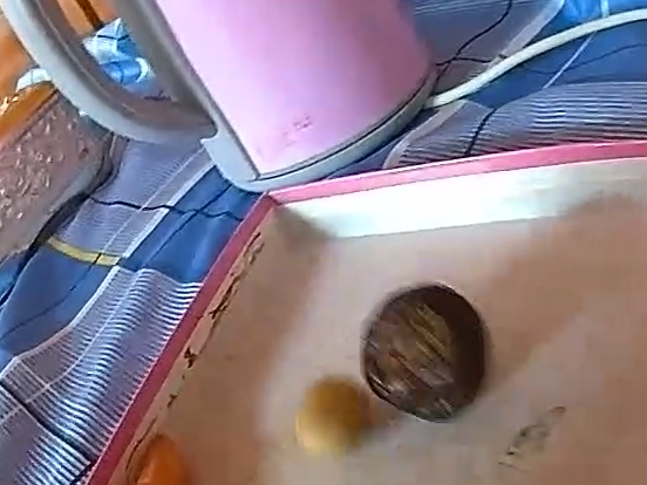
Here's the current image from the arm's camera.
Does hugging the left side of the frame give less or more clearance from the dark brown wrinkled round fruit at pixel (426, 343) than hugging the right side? More
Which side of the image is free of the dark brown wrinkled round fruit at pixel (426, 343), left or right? Left
